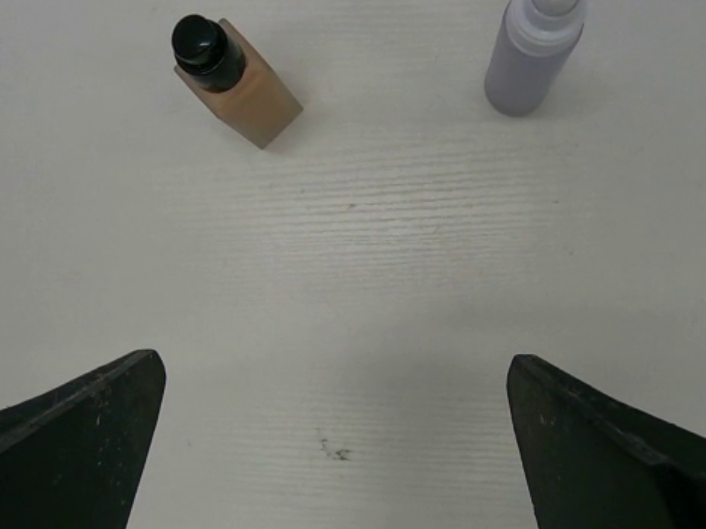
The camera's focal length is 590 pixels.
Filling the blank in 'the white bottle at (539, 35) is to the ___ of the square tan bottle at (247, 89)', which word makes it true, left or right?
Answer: right
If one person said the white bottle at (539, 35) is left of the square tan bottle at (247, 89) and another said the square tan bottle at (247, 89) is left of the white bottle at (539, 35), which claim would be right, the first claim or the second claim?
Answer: the second claim
